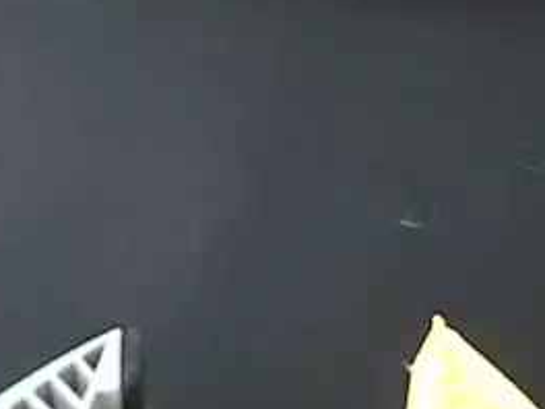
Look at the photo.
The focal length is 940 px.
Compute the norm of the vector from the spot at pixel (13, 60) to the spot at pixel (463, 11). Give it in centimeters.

It comes to 21.0 cm.

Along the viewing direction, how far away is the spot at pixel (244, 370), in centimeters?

I'd estimate 36.9 cm.

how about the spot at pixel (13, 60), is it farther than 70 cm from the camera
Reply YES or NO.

NO

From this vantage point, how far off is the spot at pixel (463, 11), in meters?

I'd estimate 0.451 m.

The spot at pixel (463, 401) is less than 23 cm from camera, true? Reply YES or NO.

YES

